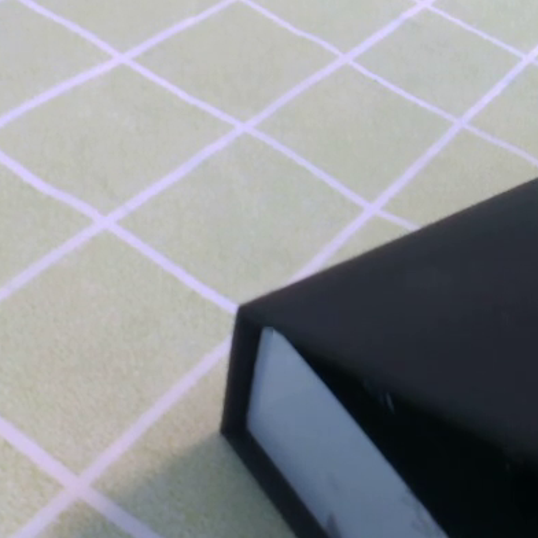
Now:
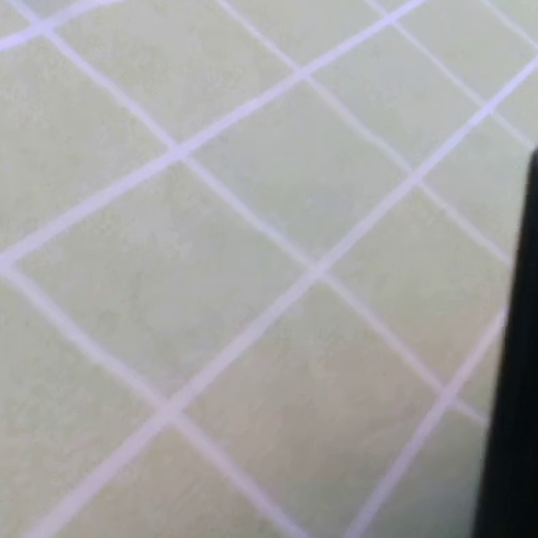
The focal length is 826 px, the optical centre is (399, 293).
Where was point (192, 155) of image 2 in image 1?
[134, 59]
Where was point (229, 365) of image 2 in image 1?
[160, 192]
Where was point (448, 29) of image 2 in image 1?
out of view
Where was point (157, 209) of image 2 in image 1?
[101, 95]
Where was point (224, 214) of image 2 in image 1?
[160, 95]
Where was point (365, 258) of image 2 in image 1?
[292, 117]
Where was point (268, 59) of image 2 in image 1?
out of view
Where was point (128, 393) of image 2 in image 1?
[71, 212]
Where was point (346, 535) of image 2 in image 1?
hidden
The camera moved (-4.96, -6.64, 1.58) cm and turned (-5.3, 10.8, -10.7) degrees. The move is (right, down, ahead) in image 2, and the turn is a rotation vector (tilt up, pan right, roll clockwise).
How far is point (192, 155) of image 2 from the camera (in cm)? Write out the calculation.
In image 1: (134, 59)
Lens distortion: small
With the camera's turn undone = (134, 59) rotated by (5.3, -10.8, 10.7) degrees = (0, -115)
Disparity in y = -115 − 155 = -270 px
Pixels from centre = -115 − 293 = -408 px
Depth = (focal length × move down − pixels from centre × move ahead) ÷ disparity = (826 × (-6.64) − (-408) × 1.58) ÷ (-270) = (-5484.64 − (-644.64)) ÷ (-270) = -4840 ÷ (-270) = 17.9 cm
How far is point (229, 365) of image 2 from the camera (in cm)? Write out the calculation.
In image 1: (160, 192)
Lens distortion: small
With the camera's turn undone = (160, 192) rotated by (5.3, -10.8, 10.7) degrees = (7, 40)
Disparity in y = 40 − 365 = -325 px
Pixels from centre = 40 − 293 = -253 px
Depth = (focal length × move down − pixels from centre × move ahead) ÷ disparity = (826 × (-6.64) − (-253) × 1.58) ÷ (-325) = (-5484.64 − (-399.74)) ÷ (-325) = -5084.9 ÷ (-325) = 15.6 cm
